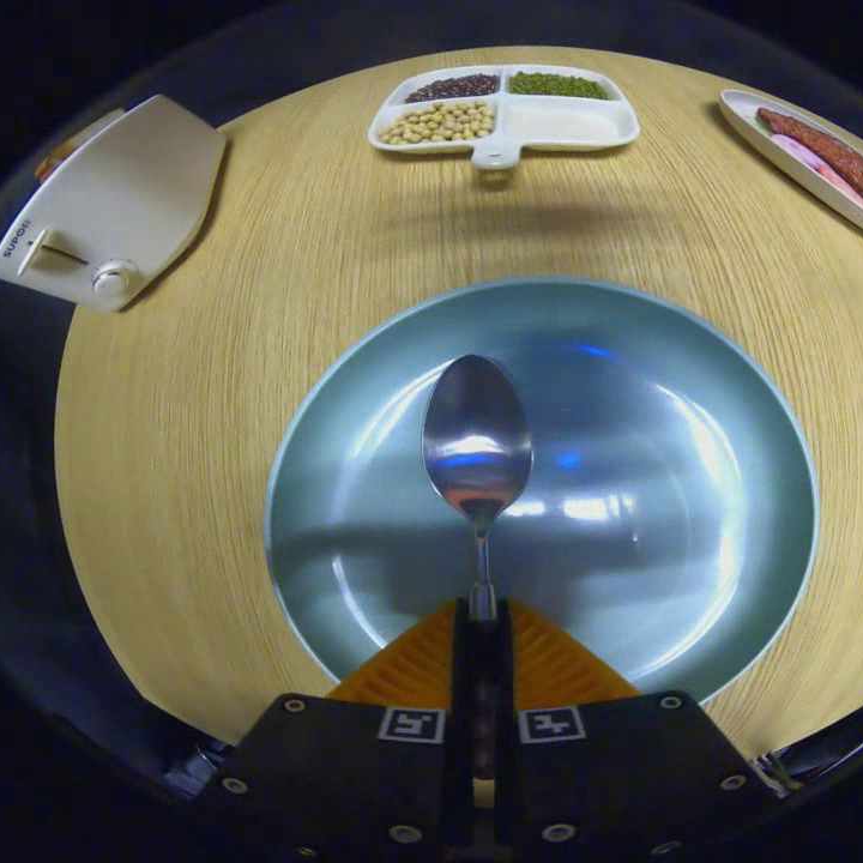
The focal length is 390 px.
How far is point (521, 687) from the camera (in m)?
0.081
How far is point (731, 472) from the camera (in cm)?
13.2
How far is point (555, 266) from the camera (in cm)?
15.4
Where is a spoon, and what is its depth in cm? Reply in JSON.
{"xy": [477, 439], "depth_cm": 13.6}
